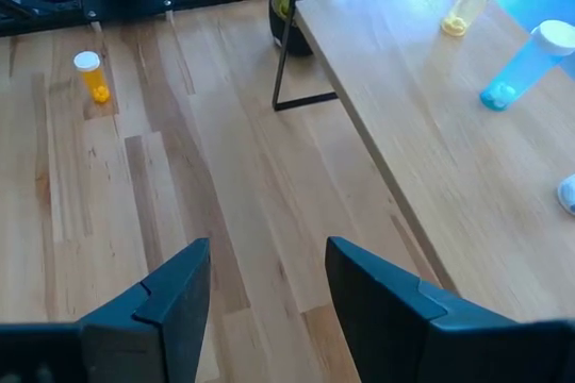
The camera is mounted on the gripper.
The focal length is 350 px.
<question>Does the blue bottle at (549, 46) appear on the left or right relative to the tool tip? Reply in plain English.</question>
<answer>Relative to the end effector, the blue bottle at (549, 46) falls on the right.</answer>
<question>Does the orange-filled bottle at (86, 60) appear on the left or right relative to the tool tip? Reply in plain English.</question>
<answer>Relative to the end effector, the orange-filled bottle at (86, 60) falls on the left.</answer>
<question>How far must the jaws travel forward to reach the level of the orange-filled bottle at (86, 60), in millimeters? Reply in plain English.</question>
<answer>The approach-axis offset between the TCP and the orange-filled bottle at (86, 60) is 320 mm.</answer>
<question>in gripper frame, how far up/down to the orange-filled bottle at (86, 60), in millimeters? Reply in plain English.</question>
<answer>The up/down offset of the orange-filled bottle at (86, 60) from the tool axis, in the gripper's own frame, is 59 mm up.</answer>
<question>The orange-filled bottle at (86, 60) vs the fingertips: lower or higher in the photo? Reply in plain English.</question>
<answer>In the photo, the orange-filled bottle at (86, 60) appears higher than the fingertips.</answer>
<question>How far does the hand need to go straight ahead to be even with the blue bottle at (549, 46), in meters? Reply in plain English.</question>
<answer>Looking down the gripper's axis, the fingertips are behind the blue bottle at (549, 46) by 0.140 m.</answer>
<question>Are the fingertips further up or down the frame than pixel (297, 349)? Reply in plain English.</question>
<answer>In the frame, the fingertips appear further up.</answer>
